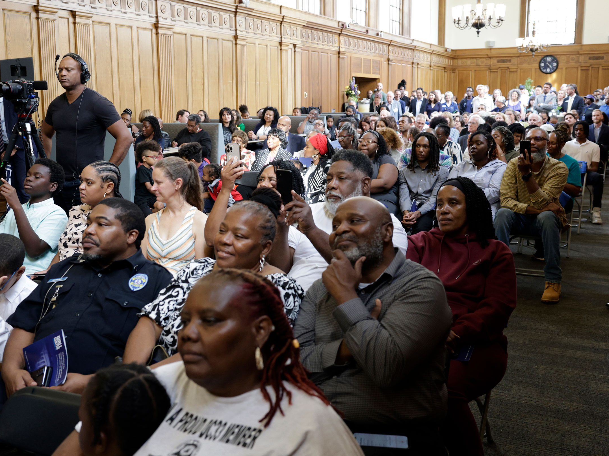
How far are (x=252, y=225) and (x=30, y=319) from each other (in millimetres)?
924

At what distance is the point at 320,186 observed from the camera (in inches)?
193

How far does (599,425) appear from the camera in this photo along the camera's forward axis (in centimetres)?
271

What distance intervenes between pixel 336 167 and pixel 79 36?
6387 mm

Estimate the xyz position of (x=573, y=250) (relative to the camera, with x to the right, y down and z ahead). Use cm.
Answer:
(270, 23, 596)

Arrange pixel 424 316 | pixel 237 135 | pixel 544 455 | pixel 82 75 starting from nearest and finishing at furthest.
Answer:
pixel 424 316
pixel 544 455
pixel 82 75
pixel 237 135

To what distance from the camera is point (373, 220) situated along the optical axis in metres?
1.87

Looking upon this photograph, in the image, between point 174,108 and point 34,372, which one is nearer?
point 34,372

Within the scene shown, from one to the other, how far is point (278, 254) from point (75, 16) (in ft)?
23.3

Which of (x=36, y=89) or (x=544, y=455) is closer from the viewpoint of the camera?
(x=544, y=455)

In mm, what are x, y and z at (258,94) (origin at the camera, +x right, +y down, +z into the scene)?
(-955, -2772, 12090)

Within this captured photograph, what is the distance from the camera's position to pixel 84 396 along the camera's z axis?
1278mm

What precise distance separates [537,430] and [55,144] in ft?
11.6

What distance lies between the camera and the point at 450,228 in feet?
8.32

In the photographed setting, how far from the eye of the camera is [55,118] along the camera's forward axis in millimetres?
3761

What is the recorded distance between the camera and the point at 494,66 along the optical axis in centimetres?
2202

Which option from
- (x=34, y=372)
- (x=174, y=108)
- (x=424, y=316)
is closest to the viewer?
(x=424, y=316)

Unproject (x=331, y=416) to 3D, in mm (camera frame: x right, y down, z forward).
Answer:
(53, 383, 1184)

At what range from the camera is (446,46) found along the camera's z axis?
73.3 ft

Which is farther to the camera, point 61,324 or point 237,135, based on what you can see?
point 237,135

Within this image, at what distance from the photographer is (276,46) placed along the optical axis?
1248 cm

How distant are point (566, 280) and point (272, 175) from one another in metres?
3.04

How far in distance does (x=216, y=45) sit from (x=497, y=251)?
9425 millimetres
